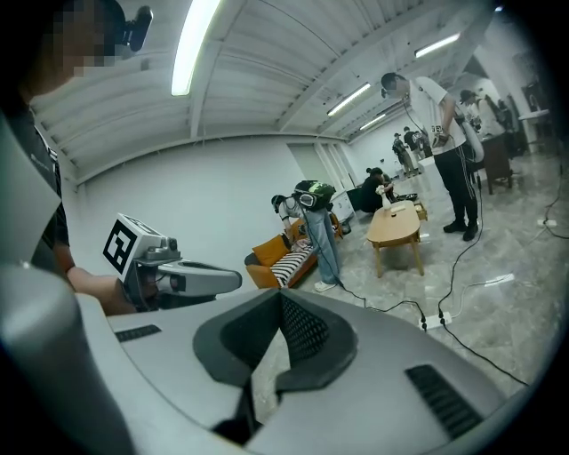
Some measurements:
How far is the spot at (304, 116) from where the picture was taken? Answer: The camera is 115in from the spot at (304, 116).
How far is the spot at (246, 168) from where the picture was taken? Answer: The camera is 94in from the spot at (246, 168).
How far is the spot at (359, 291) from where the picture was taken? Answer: The camera is 45in from the spot at (359, 291).
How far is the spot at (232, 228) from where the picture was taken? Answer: The camera is 80in from the spot at (232, 228).
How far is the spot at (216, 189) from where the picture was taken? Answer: The camera is 79in from the spot at (216, 189).
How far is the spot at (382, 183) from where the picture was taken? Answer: The camera is 90in from the spot at (382, 183).
